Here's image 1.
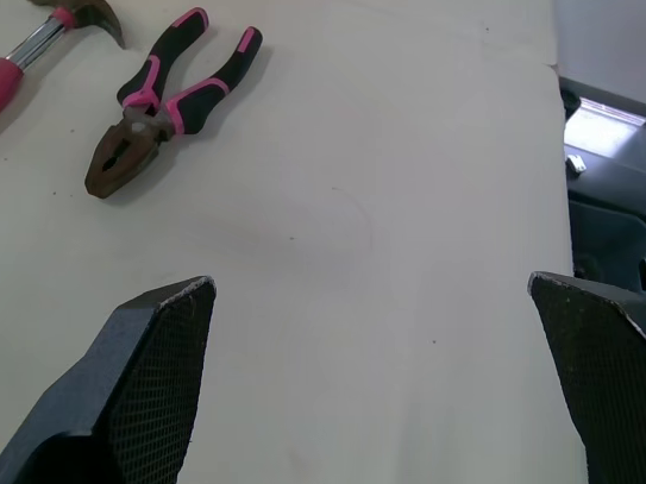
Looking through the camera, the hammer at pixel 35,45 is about 0.271 m away.
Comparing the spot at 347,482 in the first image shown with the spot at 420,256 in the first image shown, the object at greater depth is the spot at 420,256 in the first image shown.
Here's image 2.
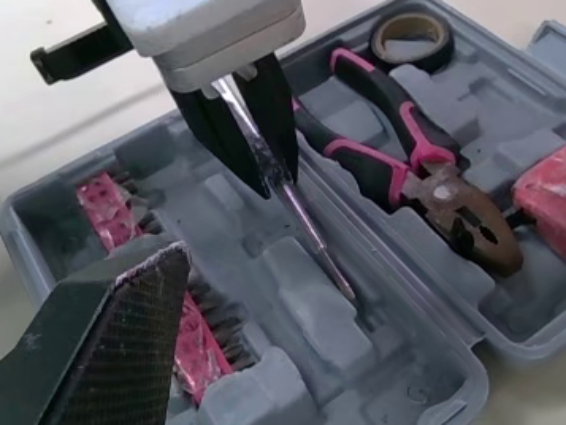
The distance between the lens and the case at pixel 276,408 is 0.212 m.
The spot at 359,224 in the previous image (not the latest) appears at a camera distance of 0.248 m.
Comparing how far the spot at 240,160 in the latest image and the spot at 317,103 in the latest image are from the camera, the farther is the spot at 317,103 in the latest image.
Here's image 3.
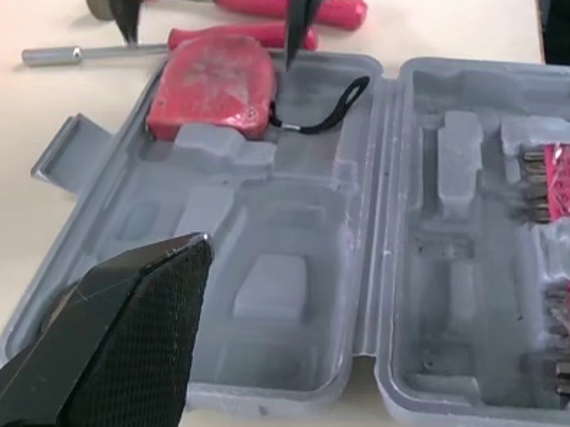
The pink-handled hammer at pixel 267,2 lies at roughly 0.374 m from the camera.
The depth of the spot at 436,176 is 0.250 m.
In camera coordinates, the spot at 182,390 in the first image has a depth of 0.081 m.
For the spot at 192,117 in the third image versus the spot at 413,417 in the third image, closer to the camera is the spot at 413,417 in the third image.
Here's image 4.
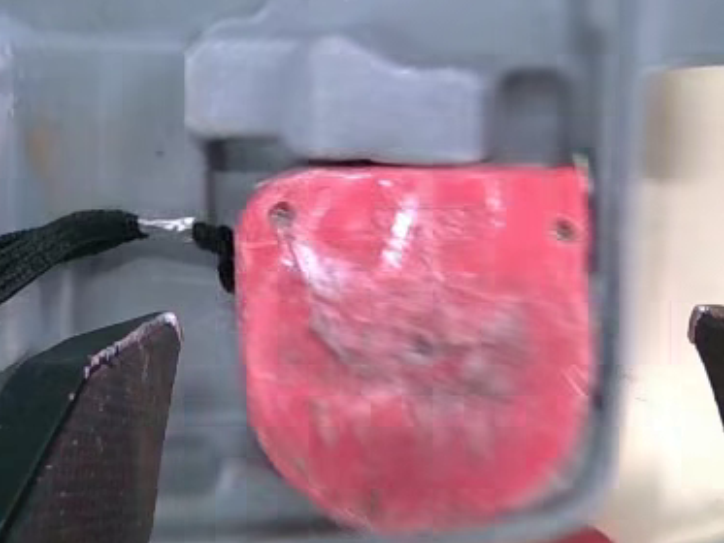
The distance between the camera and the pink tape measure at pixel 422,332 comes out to 0.109 m.
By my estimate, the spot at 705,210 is 0.140 m from the camera.
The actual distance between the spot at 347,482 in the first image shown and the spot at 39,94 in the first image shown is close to 0.253 m.
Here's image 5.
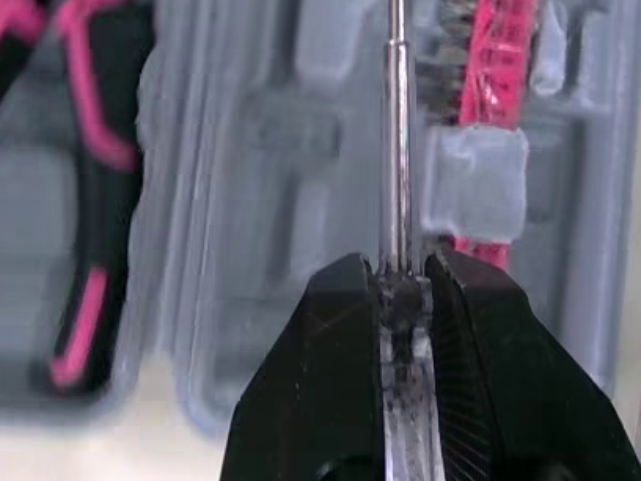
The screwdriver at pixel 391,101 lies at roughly 0.100 m from the camera.
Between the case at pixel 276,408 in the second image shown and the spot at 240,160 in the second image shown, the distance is 0.093 m.
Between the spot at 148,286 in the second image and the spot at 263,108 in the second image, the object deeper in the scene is the spot at 263,108 in the second image.
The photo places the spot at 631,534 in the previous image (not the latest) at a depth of 0.147 m.
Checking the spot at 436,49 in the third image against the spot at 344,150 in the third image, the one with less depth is the spot at 344,150 in the third image.
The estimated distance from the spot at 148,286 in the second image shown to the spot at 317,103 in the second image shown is 0.242 m.
